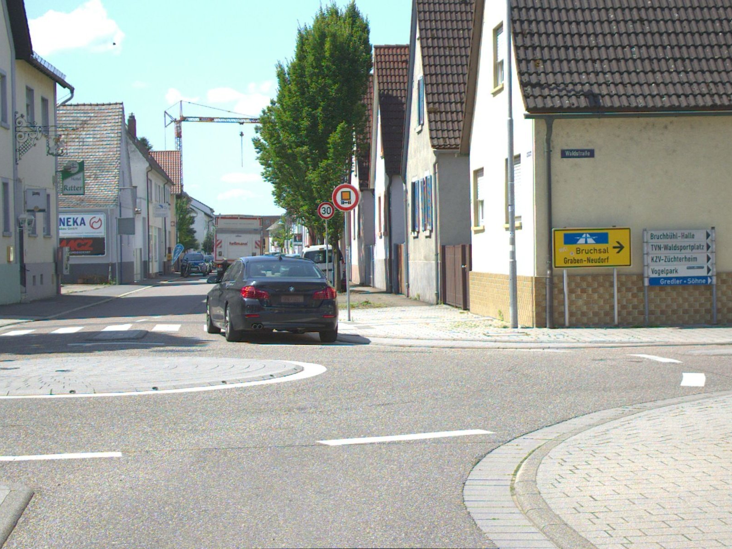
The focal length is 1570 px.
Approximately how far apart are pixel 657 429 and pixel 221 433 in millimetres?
3471

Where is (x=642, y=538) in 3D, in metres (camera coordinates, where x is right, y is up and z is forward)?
(1.43, -1.36, 8.13)

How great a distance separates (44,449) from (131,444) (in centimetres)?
69

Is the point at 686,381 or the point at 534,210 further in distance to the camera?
the point at 534,210

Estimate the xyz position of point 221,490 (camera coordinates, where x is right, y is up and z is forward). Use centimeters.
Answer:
(-90, -133, 973)

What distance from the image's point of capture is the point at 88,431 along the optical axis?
1277cm

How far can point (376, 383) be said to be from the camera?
16.7m

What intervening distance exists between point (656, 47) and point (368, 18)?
2810 centimetres

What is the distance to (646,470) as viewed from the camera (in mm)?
10324

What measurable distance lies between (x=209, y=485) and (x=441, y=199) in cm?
3442

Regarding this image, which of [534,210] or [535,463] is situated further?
[534,210]

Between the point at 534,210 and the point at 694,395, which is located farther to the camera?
the point at 534,210

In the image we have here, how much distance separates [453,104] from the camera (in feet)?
139

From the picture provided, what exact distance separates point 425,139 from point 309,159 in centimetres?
909

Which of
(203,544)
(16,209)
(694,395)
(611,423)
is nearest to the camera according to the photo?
(203,544)

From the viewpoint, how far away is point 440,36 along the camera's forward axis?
43.5 m

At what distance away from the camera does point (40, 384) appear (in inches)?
642

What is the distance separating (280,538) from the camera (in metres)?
8.14

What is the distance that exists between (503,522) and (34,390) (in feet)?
26.1

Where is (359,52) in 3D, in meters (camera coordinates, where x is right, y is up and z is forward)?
(-0.21, 7.53, 53.60)

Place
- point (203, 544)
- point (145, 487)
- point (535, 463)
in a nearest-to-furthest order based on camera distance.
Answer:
point (203, 544)
point (145, 487)
point (535, 463)

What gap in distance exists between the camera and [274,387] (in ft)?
52.9

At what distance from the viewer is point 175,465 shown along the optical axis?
35.7ft
